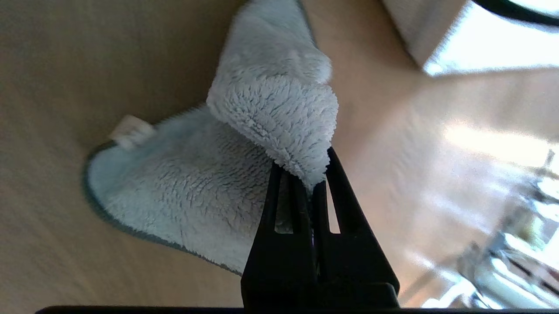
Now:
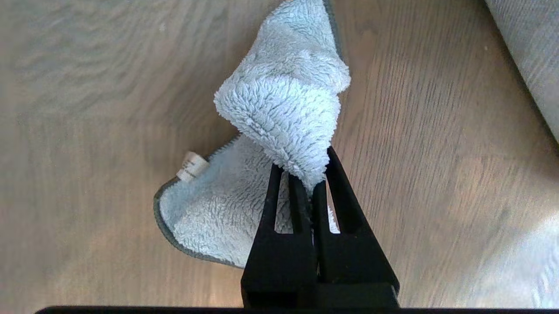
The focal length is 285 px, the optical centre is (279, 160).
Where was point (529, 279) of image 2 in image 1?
[383, 177]
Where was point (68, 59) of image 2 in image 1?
out of view
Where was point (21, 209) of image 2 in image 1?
out of view
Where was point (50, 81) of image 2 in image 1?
out of view
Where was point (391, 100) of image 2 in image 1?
out of view
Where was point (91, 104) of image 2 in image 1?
out of view
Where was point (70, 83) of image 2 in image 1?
out of view
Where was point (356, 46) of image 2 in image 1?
out of view
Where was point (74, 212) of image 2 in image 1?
out of view
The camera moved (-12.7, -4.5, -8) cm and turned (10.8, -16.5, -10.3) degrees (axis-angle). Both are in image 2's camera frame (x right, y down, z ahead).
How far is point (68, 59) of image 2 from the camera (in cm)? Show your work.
Match in image 1: out of view, so can't triangulate
Depth ≈ 18.1 cm
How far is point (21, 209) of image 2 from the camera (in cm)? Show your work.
Match in image 1: out of view, so can't triangulate
Depth ≈ 19.6 cm
